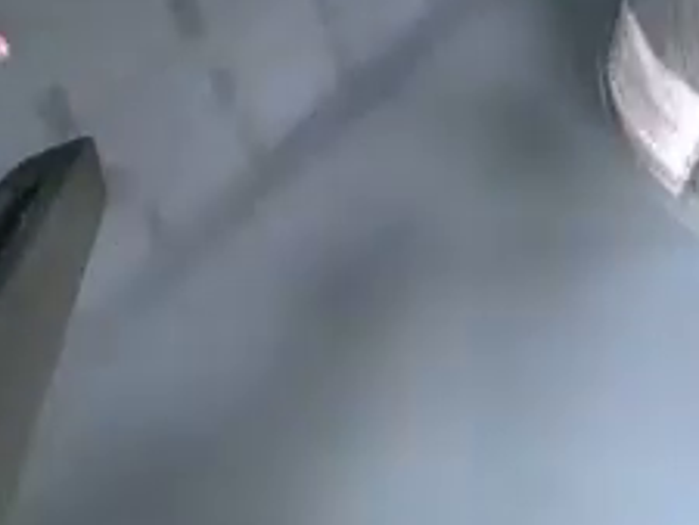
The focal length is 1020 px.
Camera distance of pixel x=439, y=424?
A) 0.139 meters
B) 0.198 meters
B

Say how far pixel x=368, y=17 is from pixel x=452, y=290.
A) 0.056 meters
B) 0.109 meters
A

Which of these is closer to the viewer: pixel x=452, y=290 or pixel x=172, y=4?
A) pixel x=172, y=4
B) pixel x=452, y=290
A

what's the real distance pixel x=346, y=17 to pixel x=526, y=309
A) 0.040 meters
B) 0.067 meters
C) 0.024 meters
B

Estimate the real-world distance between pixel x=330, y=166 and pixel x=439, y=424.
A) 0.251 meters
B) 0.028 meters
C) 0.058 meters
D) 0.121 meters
C

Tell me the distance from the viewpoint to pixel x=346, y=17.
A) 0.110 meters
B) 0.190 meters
B

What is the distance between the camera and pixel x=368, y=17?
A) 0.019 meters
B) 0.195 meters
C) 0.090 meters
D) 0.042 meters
B

